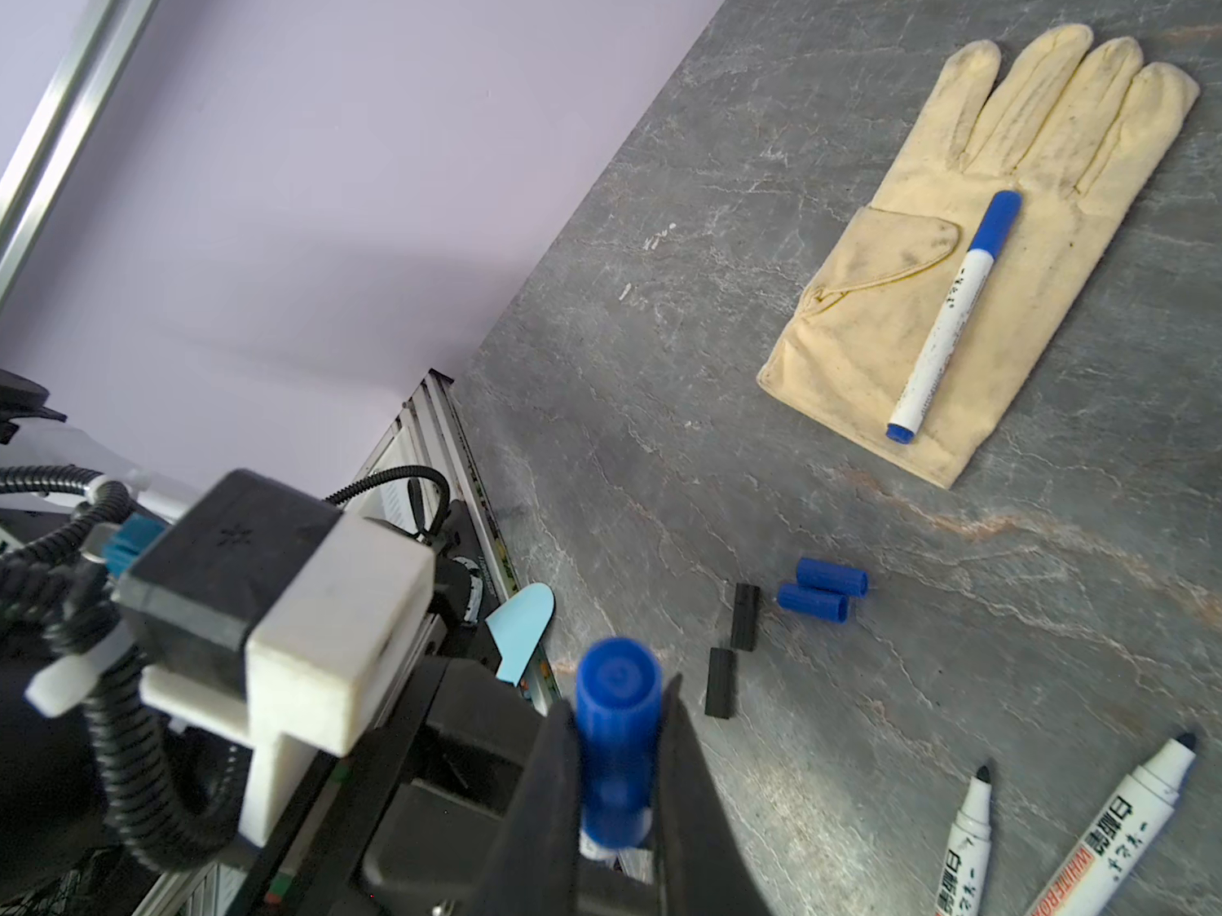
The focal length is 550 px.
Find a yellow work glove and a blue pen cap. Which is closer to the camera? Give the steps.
Yellow work glove: pixel (1072, 132), depth: about 28.5 cm
Blue pen cap: pixel (621, 675), depth: about 8.1 cm
Compare the depths: 8.1 < 28.5
Answer: blue pen cap
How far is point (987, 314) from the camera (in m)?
0.288
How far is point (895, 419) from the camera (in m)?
0.288
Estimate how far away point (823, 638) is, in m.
0.291
